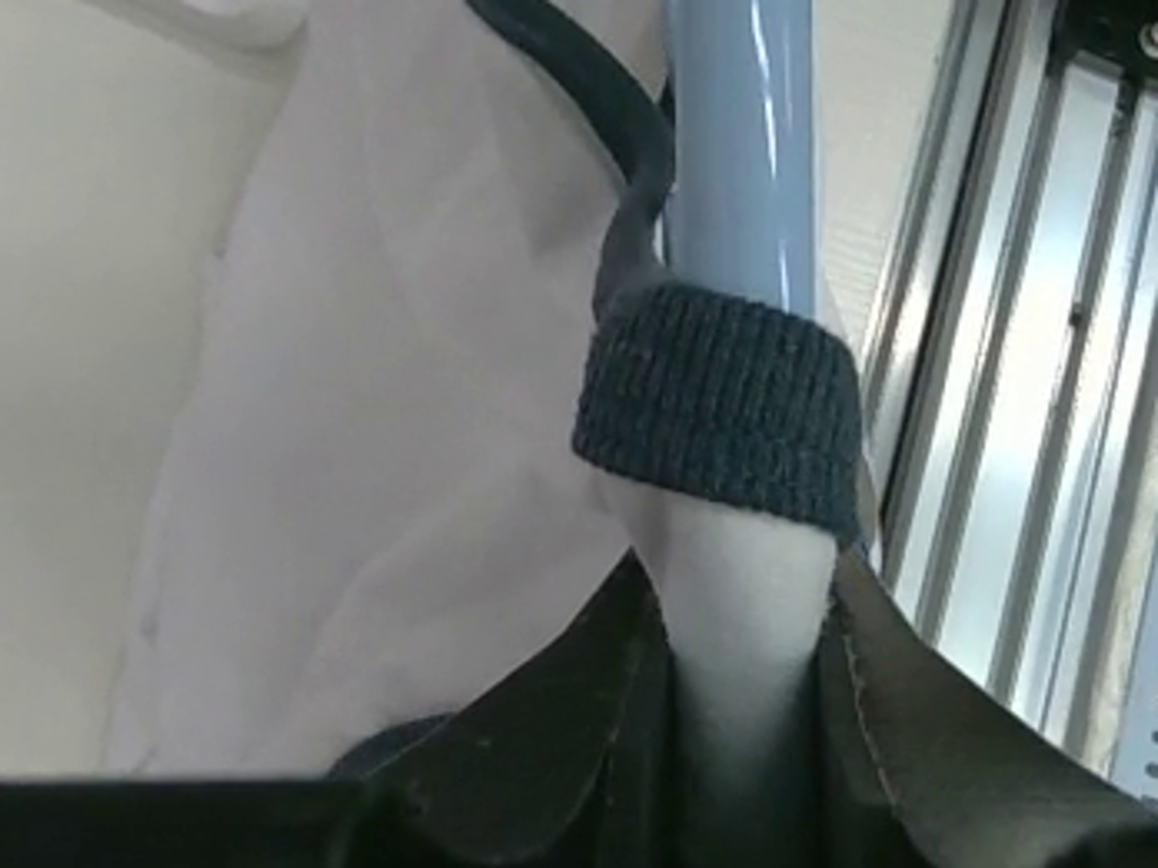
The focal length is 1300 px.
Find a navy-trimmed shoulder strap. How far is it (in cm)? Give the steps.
Location: (720, 414)
Endpoints: (586, 359), (857, 440)
Size in the image = sqrt((857 - 586)^2 + (440 - 359)^2) = 283 px
Real size: about 2.5 cm
Depth = focal length * real size / size in the image = 1300 * 2.5 / 283 = 11.5 cm
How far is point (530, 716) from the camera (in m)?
0.09
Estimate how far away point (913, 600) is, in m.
0.43
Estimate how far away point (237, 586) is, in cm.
37.0
